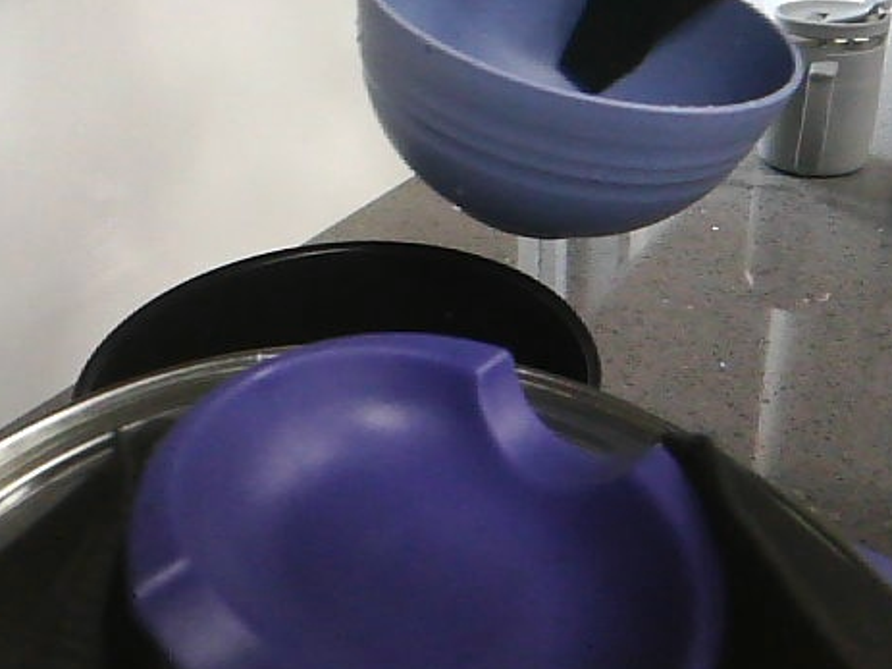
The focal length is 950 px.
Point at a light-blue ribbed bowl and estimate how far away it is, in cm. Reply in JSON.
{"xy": [471, 6], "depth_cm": 38.3}
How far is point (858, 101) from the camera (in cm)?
73.7
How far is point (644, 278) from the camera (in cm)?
63.7
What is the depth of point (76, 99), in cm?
50.9
